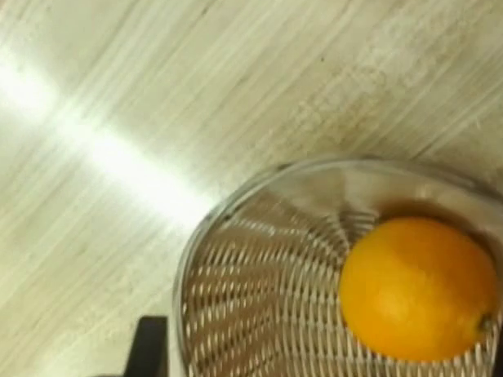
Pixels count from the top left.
Identify whichever of the tan wicker basket and the wooden tabletop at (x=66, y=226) lies farther from the camera. Reply in plain English.
Answer:
Farther: the wooden tabletop
Any idea how wide the single orange is? Give it in centimeters. Reply in plain English.
Answer:
5.6 cm
depth of the single orange
Give it in centimeters. Reply in plain English.
Answer:
The depth is 20.5 cm.
Work out how far the tan wicker basket at (x=255, y=308) is from the single orange at (x=417, y=289). Give it in centimeters. Reply in plain English.
Answer:
approx 8.6 cm
